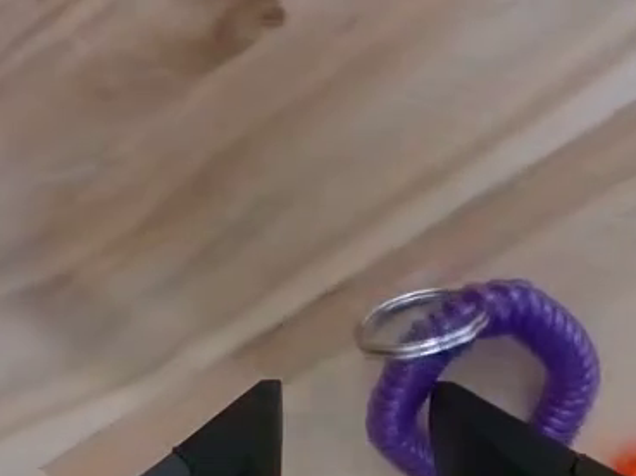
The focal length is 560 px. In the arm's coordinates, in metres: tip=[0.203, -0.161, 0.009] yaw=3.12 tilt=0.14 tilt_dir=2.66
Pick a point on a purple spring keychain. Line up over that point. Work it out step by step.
Purple spring keychain: pixel (492, 378)
Where the gripper would land: (350, 368)
Offset right in the image ≈ 0.032 m
Offset up in the image ≈ -0.003 m
Image right, in the arm's axes = (cos(yaw), sin(yaw)) = (cos(3.12), sin(3.12)) = (-1.000, 0.022)
Image up, in the arm's axes = (-sin(yaw), cos(yaw)) = (-0.022, -1.000)
Move = offset right × image right + offset up × image up = 0.032 × (-1.000, 0.022) + (-0.003) × (-0.022, -1.000) = (-0.032, 0.004) m
Target = tip + move = (0.203, -0.161) + (-0.032, 0.004) = (0.171, -0.157) m
Length of the move = √((-0.032)² + 0.004²) = 0.032 m
Lined up before moving (within 0.02 m)? 0.032 ≥ 0.02, so no
